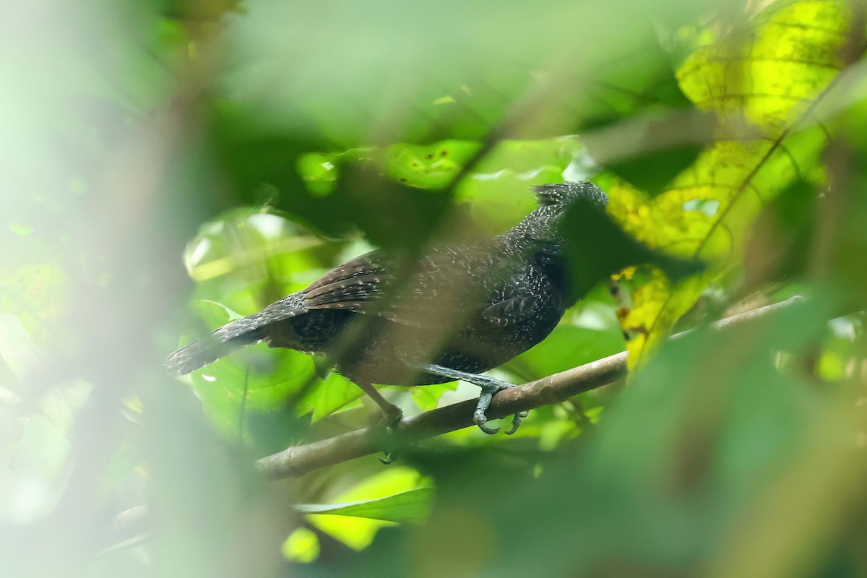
| the green leaf near <380, 507> z-depth | 15.2 inches |
| farther from viewpoint the branch near <464, 409> vs pixel <126, 332> | the branch near <464, 409> |
| distance between the branch near <464, 409> and pixel <29, 182> | 8.4 inches |
| Euclidean distance pixel <165, 126> to the green leaf near <380, 507> | 6.5 inches |
| depth at pixel <29, 182> | 12.7 inches |
